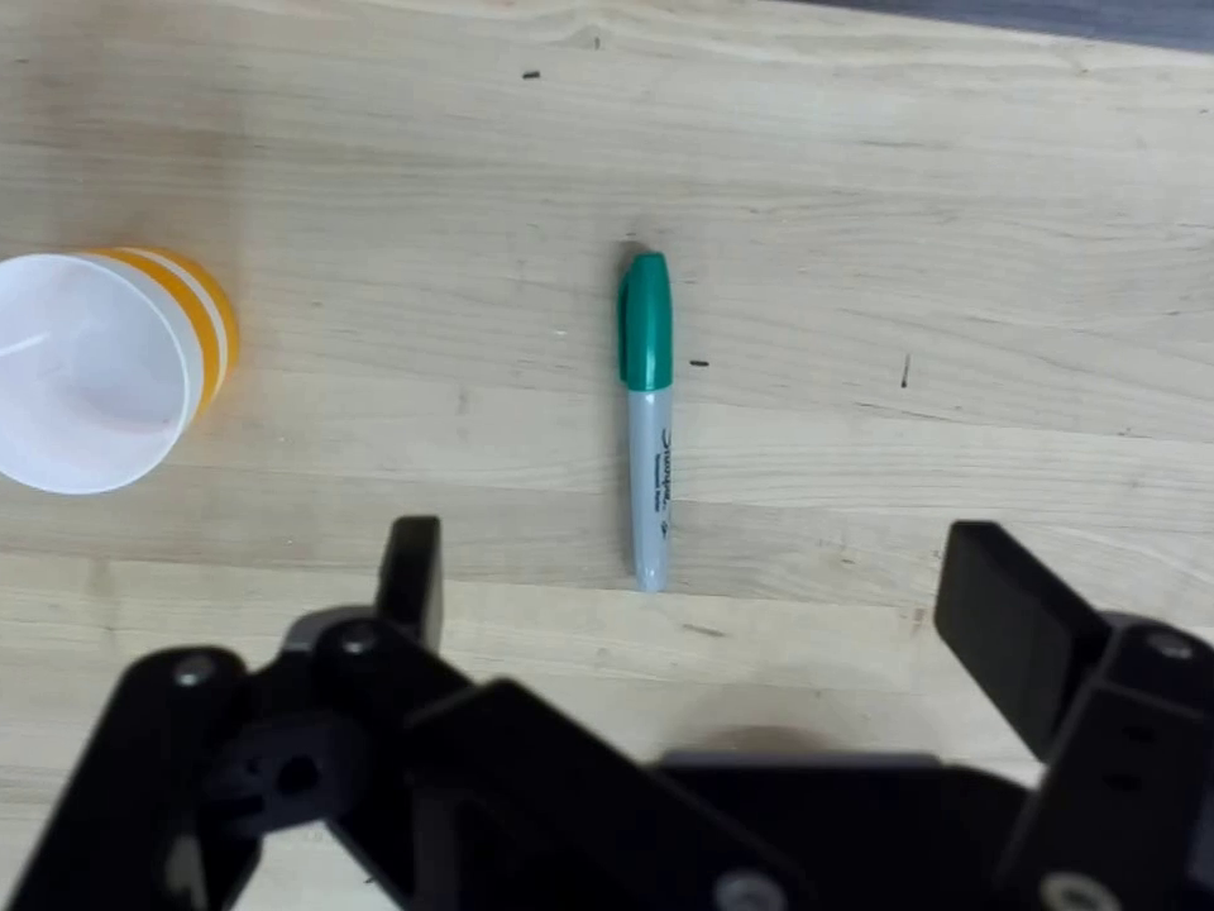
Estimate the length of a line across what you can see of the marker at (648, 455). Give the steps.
True span ≈ 13.9 cm
Edge pixels: (642, 254), (653, 591)
Span in the image = √((653 − 642)² + (591 − 254)²) = 337 px
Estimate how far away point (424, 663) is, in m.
0.110
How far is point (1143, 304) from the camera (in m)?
0.377
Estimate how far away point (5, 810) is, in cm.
41.0
